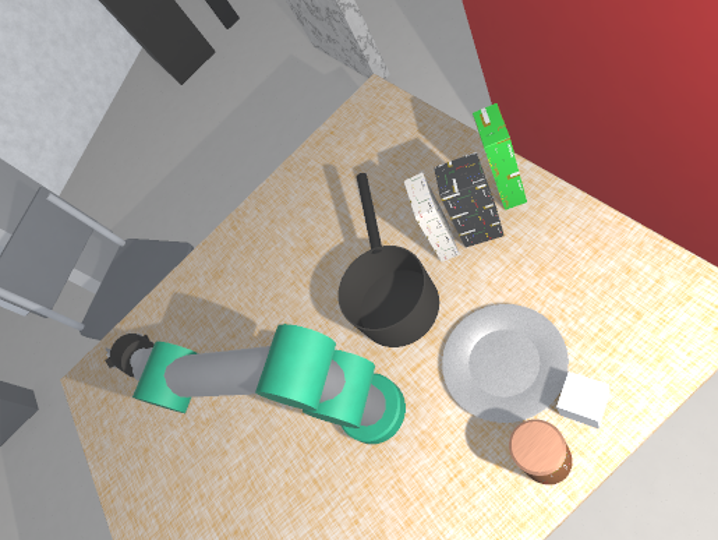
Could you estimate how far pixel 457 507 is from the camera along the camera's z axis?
2.654 feet

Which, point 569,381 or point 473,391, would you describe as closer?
point 569,381

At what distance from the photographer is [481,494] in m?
0.804

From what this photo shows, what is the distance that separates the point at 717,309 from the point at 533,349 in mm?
270

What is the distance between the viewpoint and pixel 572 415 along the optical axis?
77.0 centimetres

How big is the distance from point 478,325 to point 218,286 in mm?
642

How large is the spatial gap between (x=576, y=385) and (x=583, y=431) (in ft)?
0.259

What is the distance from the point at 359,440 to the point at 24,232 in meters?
1.573

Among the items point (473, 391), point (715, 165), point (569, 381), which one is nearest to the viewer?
point (569, 381)

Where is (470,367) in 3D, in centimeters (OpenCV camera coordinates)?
(19.2, 16.9, 89.9)

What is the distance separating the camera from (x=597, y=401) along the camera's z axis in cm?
74.7

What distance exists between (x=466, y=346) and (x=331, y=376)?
0.913ft

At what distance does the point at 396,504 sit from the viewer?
849 millimetres

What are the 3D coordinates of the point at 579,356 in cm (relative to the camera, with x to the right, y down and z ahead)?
(35.3, 13.9, 83.9)

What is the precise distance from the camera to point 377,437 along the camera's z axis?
2.885ft

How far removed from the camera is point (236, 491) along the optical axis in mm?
978

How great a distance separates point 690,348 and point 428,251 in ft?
1.537

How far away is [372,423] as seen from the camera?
887mm

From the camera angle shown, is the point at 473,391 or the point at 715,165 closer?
the point at 473,391

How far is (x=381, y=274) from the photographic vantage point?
3.456 ft

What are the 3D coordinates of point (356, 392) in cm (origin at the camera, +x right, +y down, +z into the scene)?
(-0.4, 18.6, 78.5)

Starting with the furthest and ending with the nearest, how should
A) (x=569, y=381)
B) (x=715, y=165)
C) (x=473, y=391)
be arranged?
(x=715, y=165)
(x=473, y=391)
(x=569, y=381)
